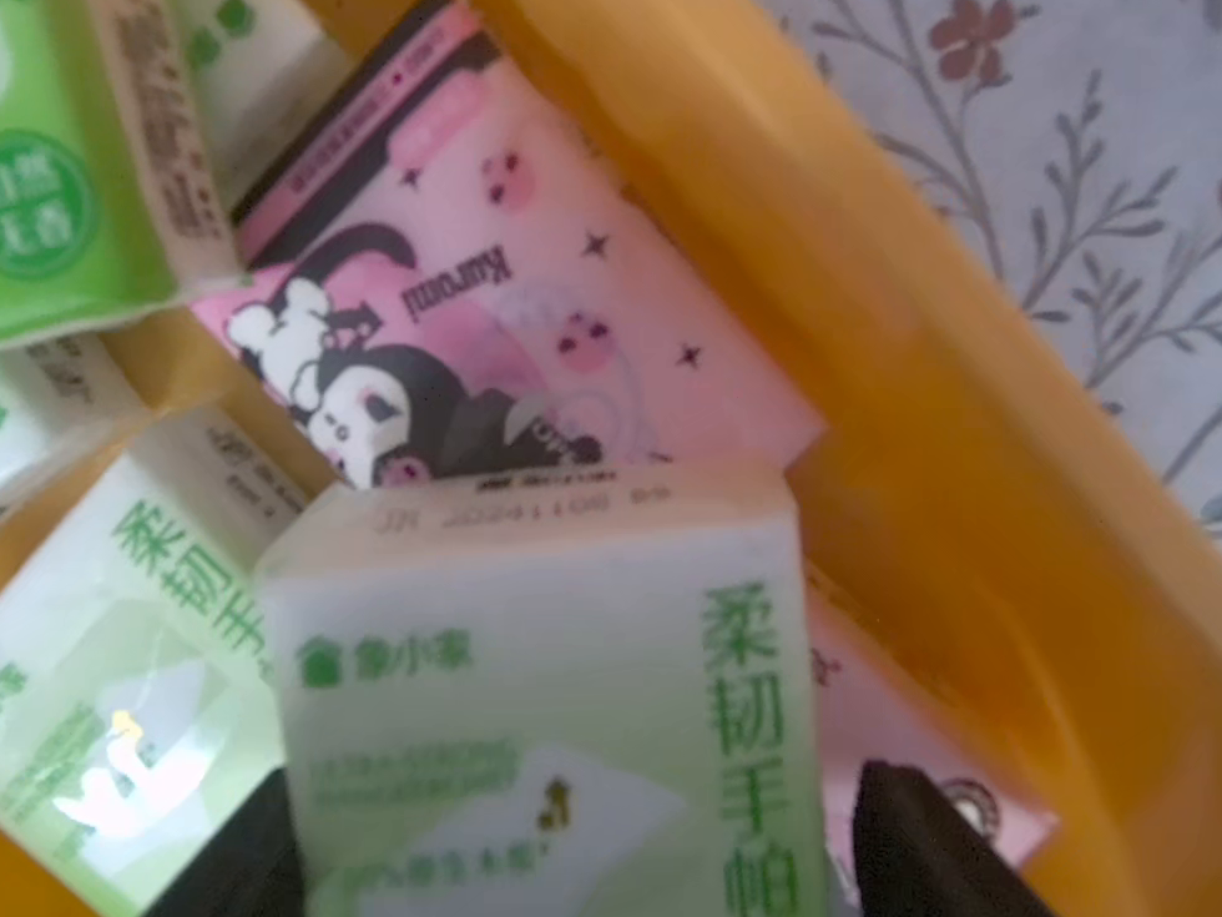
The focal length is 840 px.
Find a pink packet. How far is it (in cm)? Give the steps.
Location: (474, 318)
Edges: (335, 464), (634, 205)
Span in pixels = √((634 - 335)² + (464 - 205)²) = 396 px
Physical span ≈ 5.0 cm
Depth = focal length × physical span / span in pixels = 840 × 5.0 / 396 = 10.6 cm
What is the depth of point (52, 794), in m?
0.113
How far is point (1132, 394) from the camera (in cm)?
13.6
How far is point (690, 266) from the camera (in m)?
0.109
